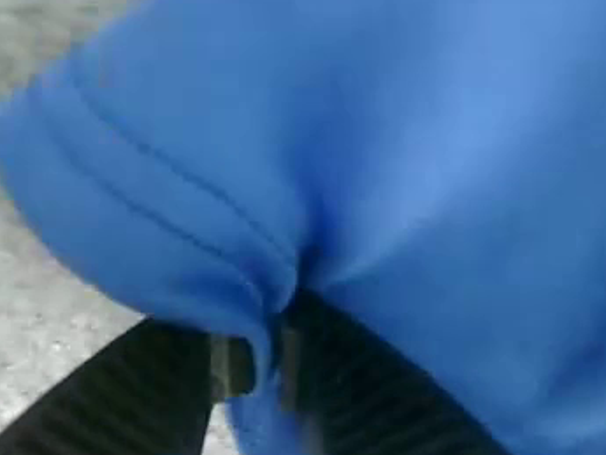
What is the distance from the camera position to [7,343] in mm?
134

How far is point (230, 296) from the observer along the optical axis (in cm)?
11.2

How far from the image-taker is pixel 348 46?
85 mm

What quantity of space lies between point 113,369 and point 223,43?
46 millimetres

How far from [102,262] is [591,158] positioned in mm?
65

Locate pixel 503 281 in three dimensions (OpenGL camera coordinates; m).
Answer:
(0.027, -0.007, -0.106)

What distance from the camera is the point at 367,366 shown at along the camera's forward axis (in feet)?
0.352

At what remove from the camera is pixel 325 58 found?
0.284ft

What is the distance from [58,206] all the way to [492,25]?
6.0 cm

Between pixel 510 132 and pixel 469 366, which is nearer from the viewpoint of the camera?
pixel 510 132

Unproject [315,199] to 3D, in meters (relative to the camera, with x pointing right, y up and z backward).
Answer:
(0.002, 0.004, -0.101)

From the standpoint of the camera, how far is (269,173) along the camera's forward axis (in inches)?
3.86

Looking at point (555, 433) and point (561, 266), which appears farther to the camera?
point (555, 433)

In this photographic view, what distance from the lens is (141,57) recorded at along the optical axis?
0.090 meters

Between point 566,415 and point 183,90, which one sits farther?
point 566,415

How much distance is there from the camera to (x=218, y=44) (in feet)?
0.284
